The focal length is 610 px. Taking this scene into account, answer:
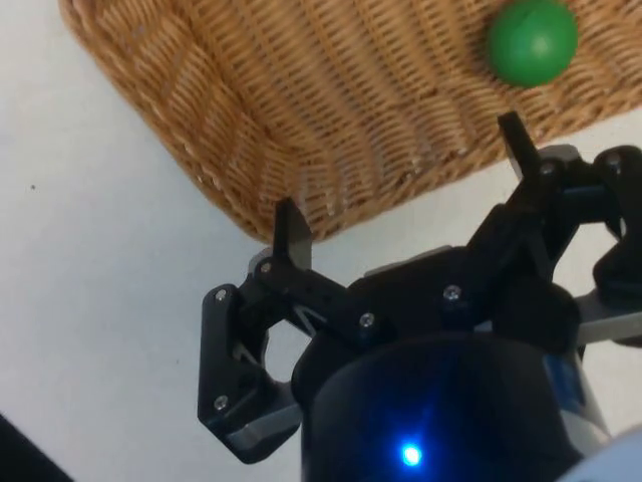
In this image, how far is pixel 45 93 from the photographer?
1.192ft

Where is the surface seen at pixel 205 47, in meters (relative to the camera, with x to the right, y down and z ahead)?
(-0.063, -0.109, 0.329)

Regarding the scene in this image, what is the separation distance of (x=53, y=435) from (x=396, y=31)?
0.48 metres

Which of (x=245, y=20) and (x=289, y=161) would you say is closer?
(x=245, y=20)

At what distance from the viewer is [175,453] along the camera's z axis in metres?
0.59

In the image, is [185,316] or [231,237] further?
[185,316]

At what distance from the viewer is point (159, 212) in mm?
415

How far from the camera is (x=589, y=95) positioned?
0.30 m

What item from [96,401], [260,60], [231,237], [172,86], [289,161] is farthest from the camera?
[96,401]

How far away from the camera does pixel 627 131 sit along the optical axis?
0.37 m

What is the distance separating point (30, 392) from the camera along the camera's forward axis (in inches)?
21.04

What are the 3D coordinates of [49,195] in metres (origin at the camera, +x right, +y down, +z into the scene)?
(-0.181, -0.037, 0.407)

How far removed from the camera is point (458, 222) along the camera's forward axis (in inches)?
16.51

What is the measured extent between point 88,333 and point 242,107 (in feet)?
0.81

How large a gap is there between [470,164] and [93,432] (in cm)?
43.7

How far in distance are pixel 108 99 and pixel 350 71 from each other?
14.6 cm

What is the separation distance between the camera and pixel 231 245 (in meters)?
0.43

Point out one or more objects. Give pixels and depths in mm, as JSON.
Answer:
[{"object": "ball", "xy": [533, 39], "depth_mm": 295}]
